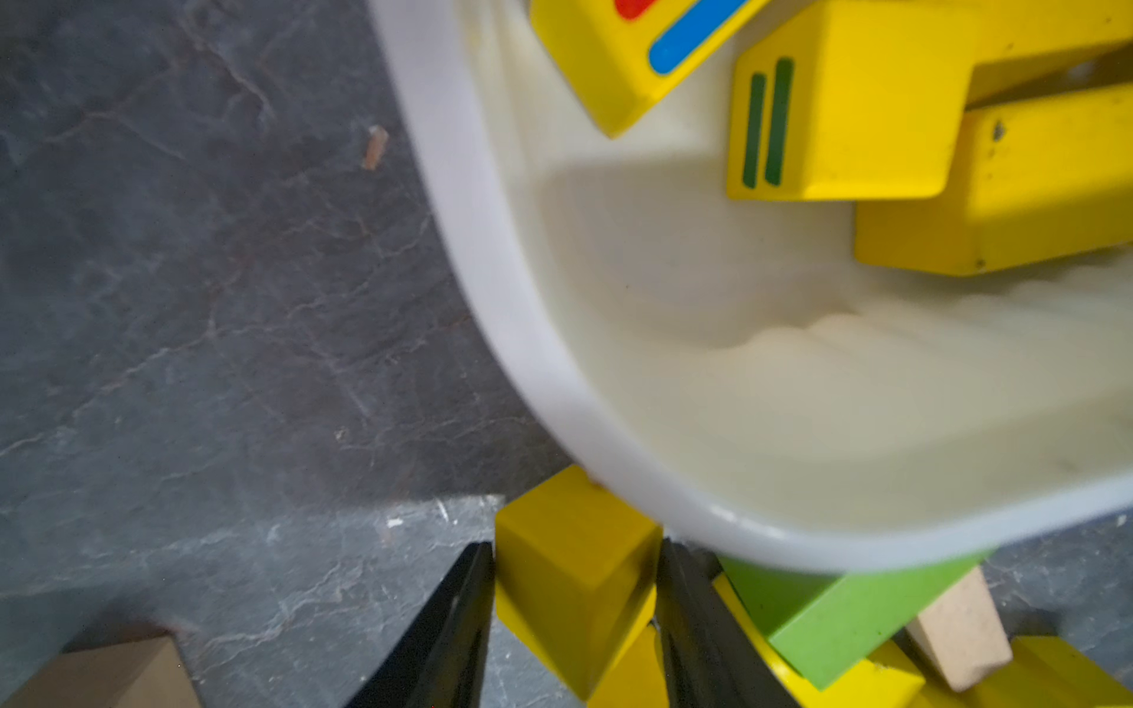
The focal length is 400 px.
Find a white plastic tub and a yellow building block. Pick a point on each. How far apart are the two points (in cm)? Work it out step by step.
White plastic tub: pixel (835, 414), depth ≈ 6.5 cm
Yellow building block: pixel (572, 551), depth ≈ 8.3 cm
Difference across the image ≈ 5.3 cm
Depth difference = 8.3 - 6.5 = 1.8 cm
Total distance = sqrt(difference across the image^2 + depth difference^2) = sqrt(5.3^2 + 1.8^2) = 5.6 cm
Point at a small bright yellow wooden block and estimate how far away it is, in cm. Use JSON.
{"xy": [883, 682], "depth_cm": 13.0}
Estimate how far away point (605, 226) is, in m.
0.092
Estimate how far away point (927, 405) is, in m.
0.063
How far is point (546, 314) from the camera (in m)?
0.034
